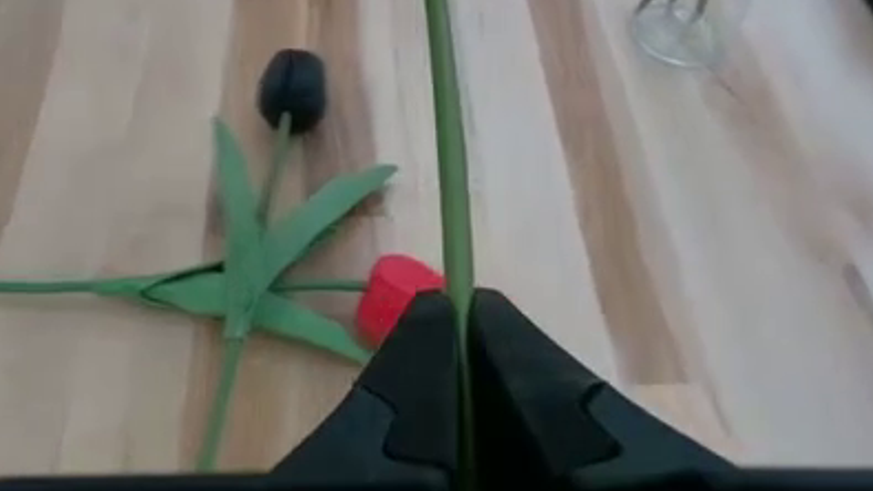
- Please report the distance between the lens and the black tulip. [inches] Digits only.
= 13.6
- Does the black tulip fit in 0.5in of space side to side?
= No
